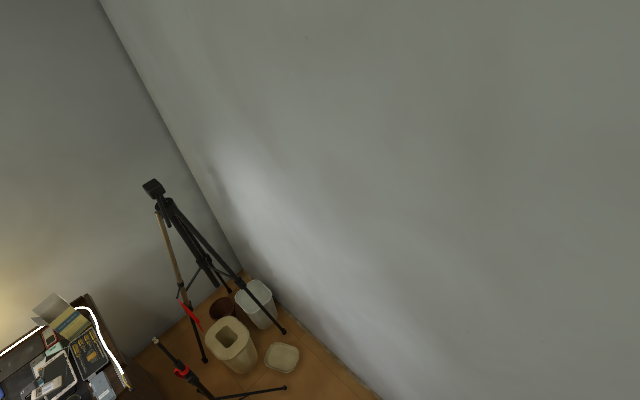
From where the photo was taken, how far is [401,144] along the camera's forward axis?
2.002 ft

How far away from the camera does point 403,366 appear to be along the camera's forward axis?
49.98 inches

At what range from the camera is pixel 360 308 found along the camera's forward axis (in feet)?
4.078

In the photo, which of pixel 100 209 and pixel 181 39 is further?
pixel 100 209

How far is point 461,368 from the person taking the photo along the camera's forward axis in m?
0.943

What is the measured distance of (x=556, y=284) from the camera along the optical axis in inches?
21.33

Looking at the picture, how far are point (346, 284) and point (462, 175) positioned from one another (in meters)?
0.741

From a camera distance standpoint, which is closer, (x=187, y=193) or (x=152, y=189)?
(x=152, y=189)

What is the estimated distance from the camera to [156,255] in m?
2.007

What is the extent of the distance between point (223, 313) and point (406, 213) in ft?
6.236

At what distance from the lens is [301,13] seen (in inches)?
23.68

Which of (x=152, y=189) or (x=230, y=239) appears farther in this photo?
(x=230, y=239)

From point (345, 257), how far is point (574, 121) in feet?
2.495

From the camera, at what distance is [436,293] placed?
81.3 centimetres

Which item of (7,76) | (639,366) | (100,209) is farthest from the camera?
(100,209)

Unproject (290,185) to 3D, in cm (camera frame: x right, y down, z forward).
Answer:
(-8.8, -4.3, 106.1)

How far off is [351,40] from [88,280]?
185.2cm

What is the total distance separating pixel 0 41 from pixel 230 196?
960mm

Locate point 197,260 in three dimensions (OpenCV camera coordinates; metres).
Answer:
(-0.599, 0.296, 1.740)

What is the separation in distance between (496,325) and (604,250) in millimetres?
324

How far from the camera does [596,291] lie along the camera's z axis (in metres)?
0.497

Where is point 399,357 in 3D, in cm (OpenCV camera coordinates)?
(27.8, 55.1, 124.5)

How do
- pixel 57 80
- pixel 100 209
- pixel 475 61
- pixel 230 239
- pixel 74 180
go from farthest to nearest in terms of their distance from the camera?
pixel 230 239
pixel 100 209
pixel 74 180
pixel 57 80
pixel 475 61
